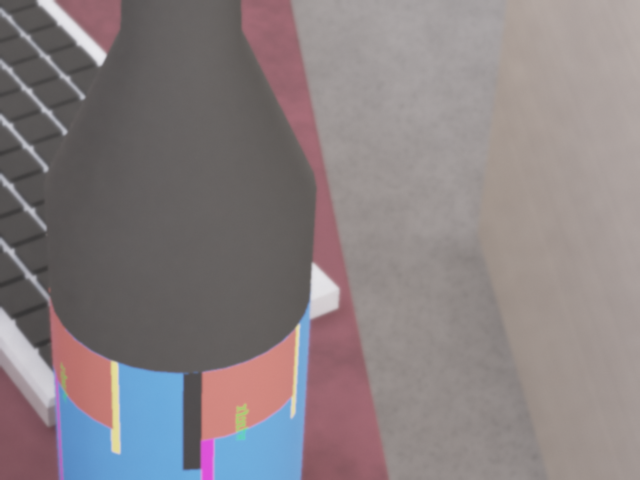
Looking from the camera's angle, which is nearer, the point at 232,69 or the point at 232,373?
the point at 232,69

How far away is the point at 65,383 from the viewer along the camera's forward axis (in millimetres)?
569

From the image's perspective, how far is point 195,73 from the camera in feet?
1.658

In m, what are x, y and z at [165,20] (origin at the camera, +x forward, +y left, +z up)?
(0.496, 0.039, 0.055)

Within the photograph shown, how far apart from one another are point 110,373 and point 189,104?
0.087 m

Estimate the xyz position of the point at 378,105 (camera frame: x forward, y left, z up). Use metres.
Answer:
(2.149, -0.064, 0.147)

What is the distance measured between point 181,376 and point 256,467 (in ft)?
0.163

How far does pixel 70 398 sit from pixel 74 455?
0.023 m

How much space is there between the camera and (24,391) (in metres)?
0.741

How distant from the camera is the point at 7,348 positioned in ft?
2.448

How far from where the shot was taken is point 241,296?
0.531 m

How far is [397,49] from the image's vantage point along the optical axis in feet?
7.330

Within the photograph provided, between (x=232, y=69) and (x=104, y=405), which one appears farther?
(x=104, y=405)

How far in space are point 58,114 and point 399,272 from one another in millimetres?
1098

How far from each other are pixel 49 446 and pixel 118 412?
0.579 feet

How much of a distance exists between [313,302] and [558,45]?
2.922 ft

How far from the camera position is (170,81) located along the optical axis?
1.657ft

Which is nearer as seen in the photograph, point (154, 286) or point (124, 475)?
point (154, 286)

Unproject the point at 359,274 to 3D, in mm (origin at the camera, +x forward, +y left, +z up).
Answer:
(1929, -39, -34)

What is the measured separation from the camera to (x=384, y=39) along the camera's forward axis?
2.249m

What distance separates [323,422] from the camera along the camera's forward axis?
0.742 m
